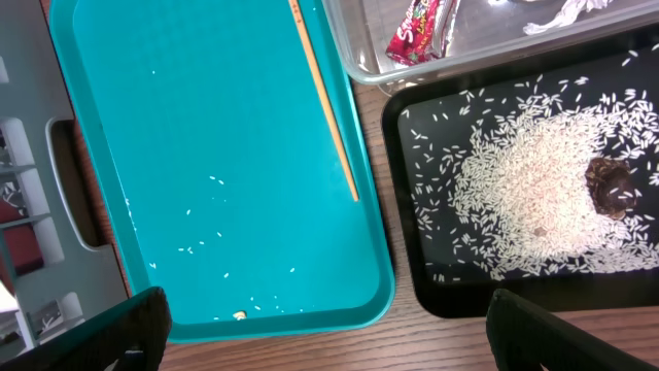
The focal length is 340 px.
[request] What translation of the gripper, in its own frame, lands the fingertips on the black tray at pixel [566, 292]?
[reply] 7.6 in to the right, 4.7 in down, 5.4 in forward
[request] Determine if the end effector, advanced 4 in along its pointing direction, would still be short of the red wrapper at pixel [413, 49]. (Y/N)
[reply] Y
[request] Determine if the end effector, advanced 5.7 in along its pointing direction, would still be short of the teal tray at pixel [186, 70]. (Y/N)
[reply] Y
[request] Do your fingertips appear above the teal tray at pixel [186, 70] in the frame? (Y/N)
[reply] N
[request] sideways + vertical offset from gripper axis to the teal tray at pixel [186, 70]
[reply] 5.7 in to the left, 1.4 in up
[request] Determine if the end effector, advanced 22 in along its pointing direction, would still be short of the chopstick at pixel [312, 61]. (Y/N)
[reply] N
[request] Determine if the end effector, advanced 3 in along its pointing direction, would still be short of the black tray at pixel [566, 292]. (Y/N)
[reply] Y
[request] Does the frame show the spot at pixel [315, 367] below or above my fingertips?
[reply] below
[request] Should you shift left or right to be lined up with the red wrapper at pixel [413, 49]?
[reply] right
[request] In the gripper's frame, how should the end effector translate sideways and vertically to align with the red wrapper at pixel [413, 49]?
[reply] 2.6 in to the right, 2.3 in up
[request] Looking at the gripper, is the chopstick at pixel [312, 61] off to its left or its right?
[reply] left
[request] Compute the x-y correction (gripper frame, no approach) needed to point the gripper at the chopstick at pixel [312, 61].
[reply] 0.6 in to the left, 1.9 in up
